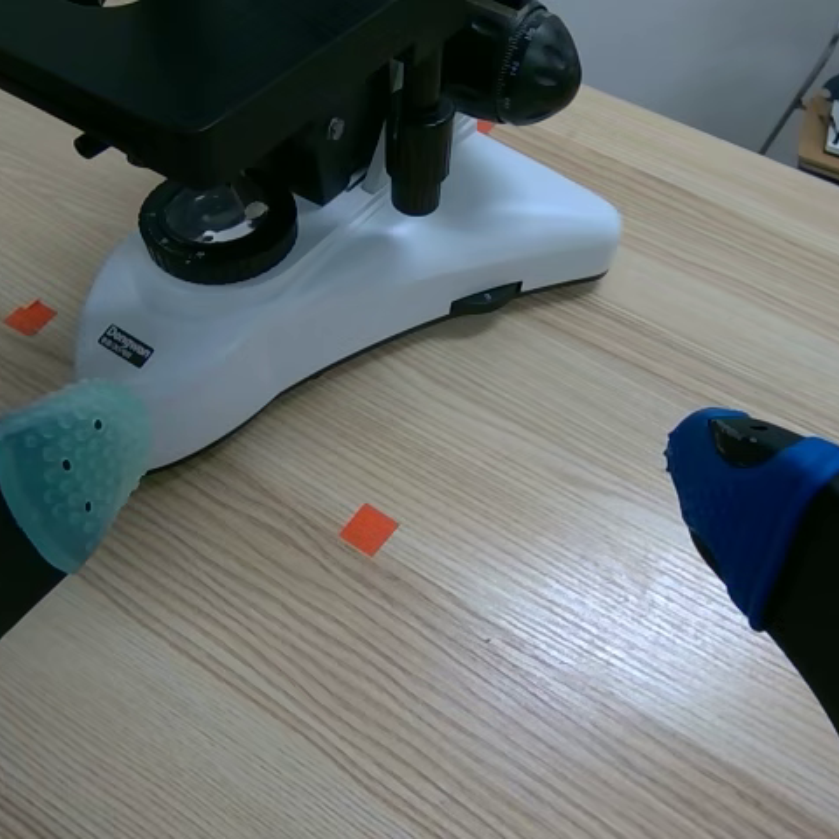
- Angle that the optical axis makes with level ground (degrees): 57
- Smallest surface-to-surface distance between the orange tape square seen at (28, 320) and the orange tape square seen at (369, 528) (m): 0.20
